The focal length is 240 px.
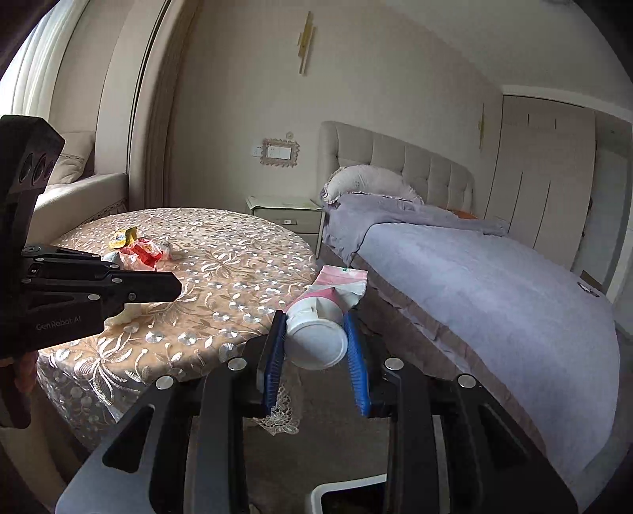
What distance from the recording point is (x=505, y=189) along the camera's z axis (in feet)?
7.947

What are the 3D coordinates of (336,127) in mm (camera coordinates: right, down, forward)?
(152, -972, 1596)

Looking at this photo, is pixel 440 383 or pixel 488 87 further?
pixel 488 87

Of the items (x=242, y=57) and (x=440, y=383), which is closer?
(x=440, y=383)

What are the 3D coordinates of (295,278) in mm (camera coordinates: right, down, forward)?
(-37, 34, 438)

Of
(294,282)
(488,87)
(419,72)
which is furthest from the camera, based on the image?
(488,87)

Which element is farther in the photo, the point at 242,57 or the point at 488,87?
the point at 488,87

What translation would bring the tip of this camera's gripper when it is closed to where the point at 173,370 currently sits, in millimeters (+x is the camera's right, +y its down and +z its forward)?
(-156, 83, 83)

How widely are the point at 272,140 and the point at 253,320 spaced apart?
5.173 ft

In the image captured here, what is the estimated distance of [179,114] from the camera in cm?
122.6

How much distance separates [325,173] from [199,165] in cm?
88.5

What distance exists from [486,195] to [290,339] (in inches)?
138.99

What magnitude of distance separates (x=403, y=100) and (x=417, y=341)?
1979mm

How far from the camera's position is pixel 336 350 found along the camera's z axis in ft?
0.352

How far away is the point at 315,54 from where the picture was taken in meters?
1.343

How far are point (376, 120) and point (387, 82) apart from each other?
407 mm

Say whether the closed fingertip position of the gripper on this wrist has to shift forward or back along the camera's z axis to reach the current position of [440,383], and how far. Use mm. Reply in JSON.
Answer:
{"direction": "back", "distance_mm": 61}

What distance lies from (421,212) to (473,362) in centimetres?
118.9

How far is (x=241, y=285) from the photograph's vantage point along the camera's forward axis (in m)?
0.392

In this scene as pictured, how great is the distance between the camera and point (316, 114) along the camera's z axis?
1573 mm

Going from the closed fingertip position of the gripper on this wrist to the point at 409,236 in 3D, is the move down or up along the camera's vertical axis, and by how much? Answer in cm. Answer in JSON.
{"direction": "up", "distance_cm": 14.4}

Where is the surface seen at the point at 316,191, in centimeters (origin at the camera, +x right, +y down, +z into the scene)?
(0.4, -50.5, 176.3)

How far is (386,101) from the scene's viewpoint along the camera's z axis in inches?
66.12

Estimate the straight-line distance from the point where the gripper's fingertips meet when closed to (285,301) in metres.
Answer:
0.239

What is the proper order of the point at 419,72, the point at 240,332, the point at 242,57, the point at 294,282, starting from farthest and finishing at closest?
the point at 419,72
the point at 242,57
the point at 294,282
the point at 240,332

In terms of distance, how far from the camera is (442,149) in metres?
2.062

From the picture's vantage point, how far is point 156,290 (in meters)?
0.132
